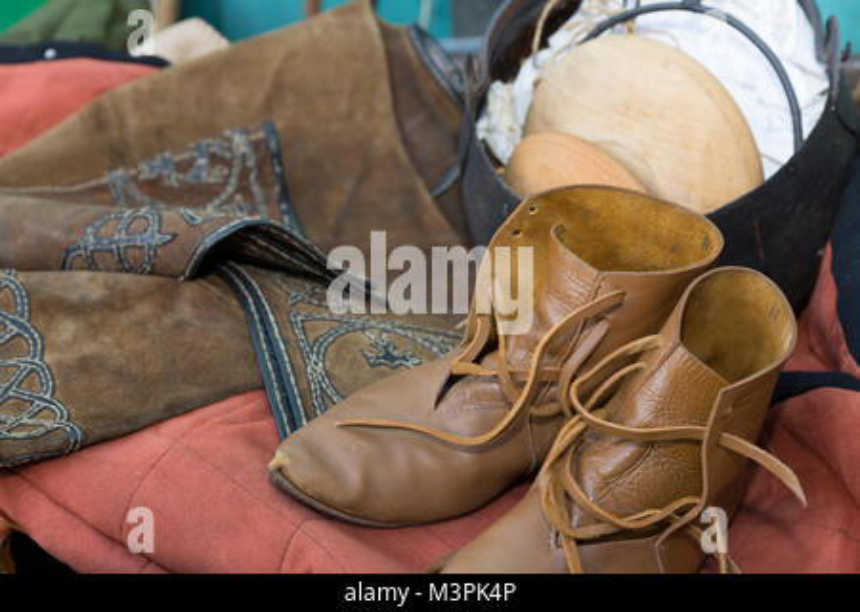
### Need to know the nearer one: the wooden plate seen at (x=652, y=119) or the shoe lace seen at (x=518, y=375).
The shoe lace.

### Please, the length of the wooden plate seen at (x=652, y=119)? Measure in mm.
160 mm.

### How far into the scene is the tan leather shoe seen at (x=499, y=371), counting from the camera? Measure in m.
0.685 m.

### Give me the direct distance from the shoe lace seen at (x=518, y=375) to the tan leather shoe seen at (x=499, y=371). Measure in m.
0.011 m.

